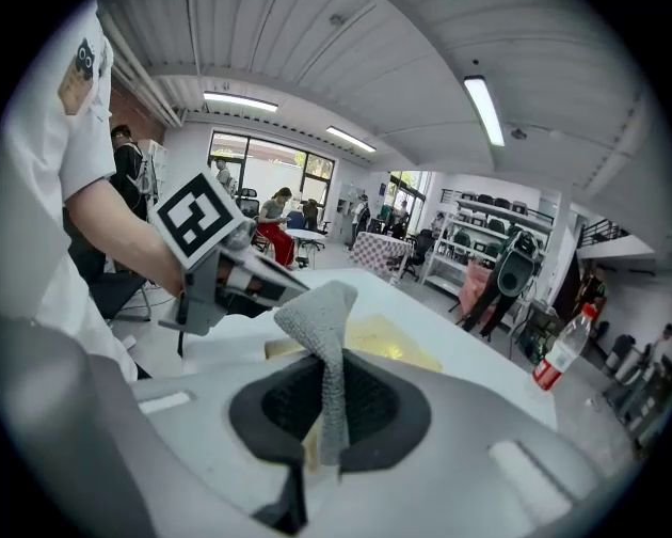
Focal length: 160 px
Depth check: which is nearer the camera, the cloth located at (x=324, y=318) or the point located at (x=387, y=344)?
The cloth
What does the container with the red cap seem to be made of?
It seems to be made of clear plastic.
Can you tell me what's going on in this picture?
A gripper holds a piece of grey fabric over a white table while a person stands close by with another device, in a busy workspace with people and shelves behind.
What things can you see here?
Gripper, cloth, table, bottle, marker, shelves, chairs, people
